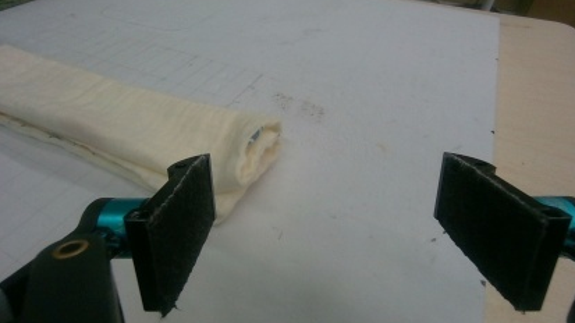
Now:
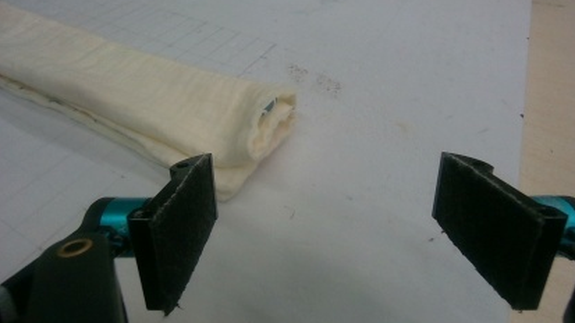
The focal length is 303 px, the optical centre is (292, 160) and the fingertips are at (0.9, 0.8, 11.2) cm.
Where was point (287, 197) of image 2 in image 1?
[275, 218]
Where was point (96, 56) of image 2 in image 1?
[94, 93]
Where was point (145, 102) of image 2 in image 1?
[141, 134]
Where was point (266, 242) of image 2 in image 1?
[255, 262]
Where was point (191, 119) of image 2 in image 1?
[184, 148]
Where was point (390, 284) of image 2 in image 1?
[374, 296]
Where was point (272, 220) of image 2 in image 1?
[260, 241]
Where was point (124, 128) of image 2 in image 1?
[121, 160]
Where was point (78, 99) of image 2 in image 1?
[78, 134]
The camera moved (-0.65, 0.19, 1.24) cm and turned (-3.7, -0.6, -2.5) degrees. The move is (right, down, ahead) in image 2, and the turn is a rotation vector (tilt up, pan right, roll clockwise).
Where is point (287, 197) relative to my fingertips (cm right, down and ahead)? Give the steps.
Match in image 1: (275, 218)
Lens distortion: small
With the camera's turn undone = (275, 218) rotated by (3.7, 0.6, 2.5) degrees = (276, 197)
Shift in x = 276 - 287 = -11 px
Pixels from centre = 276 - 292 = -16 px
Depth = (focal length * move right - pixels from centre * move ahead) / shift = (303 * (-0.65) - (-16) * 1.24) / (-11) = (-196.95 - (-19.84)) / (-11) = -177.11 / (-11) = 16.1 cm
Right of the camera = (x - centre x) * depth / focal length = (287 - 292) * 16.1 / 303 = -0.3 cm
Down from the camera = (y - centre y) * depth / focal length = (197 - 160) * 16.1 / 303 = 2.0 cm
From the fingertips = (right, down, depth) - fingertips = (-0.3, 2.0, 16.1) - (0.9, 0.8, 11.2) = (-1.2, 1.2, 4.9) cm
Between the fingers? no
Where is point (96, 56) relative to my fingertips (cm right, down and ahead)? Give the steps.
Match in image 1: (94, 93)
Lens distortion: small
With the camera's turn undone = (94, 93) rotated by (3.7, 0.6, 2.5) degrees = (99, 64)
Shift in y = 64 - 56 = 8 px, too small to triangulate
Estimated depth ≈ 21.9 cm
Right of the camera ≈ -14.3 cm
Down from the camera ≈ -7.6 cm
From the fingertips = (right, down, depth) - fingertips = (-14.3, -7.6, 21.9) - (0.9, 0.8, 11.2) = (-15.2, -8.4, 10.7) cm
Between the fingers? no
